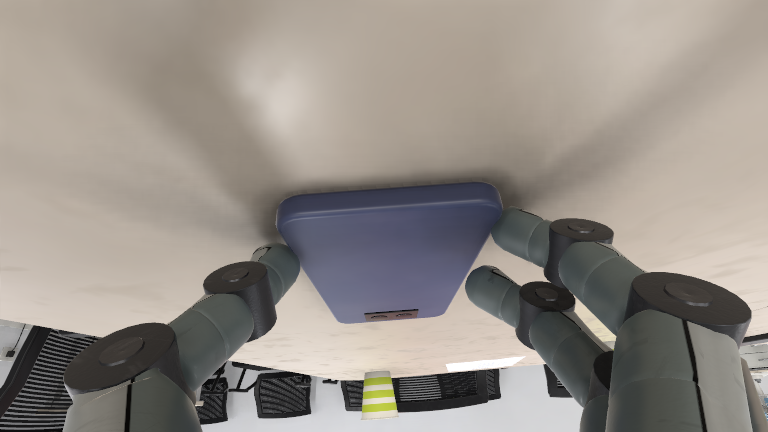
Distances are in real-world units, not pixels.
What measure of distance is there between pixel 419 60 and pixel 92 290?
0.635 ft

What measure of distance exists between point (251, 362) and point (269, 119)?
17.27 inches

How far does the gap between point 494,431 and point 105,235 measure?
3.15 m

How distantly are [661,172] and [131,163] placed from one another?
15.8cm

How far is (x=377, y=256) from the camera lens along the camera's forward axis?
0.13m

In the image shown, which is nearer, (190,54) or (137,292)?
(190,54)

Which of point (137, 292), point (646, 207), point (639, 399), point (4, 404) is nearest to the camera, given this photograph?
point (639, 399)

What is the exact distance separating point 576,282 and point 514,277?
0.12m

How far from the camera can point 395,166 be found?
0.324 ft

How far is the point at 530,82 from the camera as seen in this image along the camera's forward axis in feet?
0.25

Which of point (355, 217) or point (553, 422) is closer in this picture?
point (355, 217)

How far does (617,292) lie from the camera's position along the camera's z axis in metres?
0.07

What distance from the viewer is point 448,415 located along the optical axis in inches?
107.34

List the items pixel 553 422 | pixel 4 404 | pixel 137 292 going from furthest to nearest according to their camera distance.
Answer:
pixel 553 422
pixel 4 404
pixel 137 292

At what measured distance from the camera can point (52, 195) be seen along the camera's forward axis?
99 millimetres

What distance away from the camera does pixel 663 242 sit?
16.9cm

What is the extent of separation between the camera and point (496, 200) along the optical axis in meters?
0.11

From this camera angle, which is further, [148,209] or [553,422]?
[553,422]

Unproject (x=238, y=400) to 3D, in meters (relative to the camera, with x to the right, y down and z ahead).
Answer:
(-1.287, 1.632, 3.032)

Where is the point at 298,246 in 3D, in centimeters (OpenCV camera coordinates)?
(-3.0, 1.1, 12.0)

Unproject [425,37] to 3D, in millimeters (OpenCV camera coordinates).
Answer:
(8, -34, 65)

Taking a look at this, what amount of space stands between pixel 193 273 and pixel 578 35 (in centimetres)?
16.8

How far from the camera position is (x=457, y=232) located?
4.72 inches
